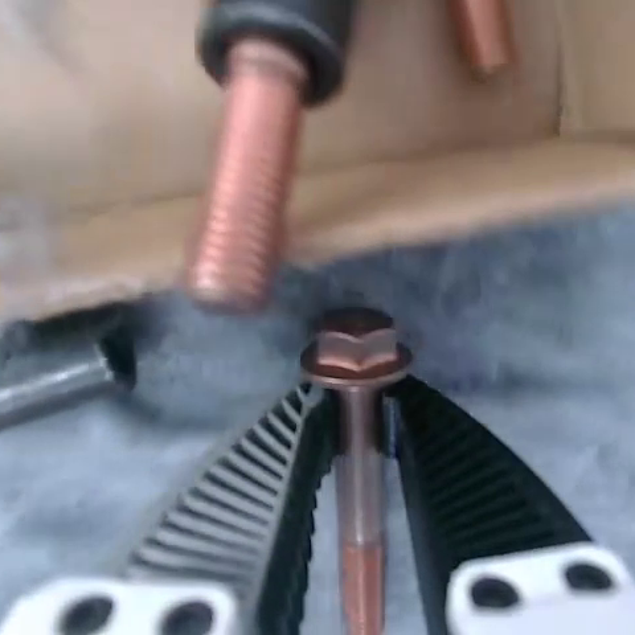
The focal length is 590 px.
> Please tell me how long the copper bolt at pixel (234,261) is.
About 31 millimeters.
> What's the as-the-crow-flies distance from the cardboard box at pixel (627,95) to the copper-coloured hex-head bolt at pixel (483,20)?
About 25 millimeters.
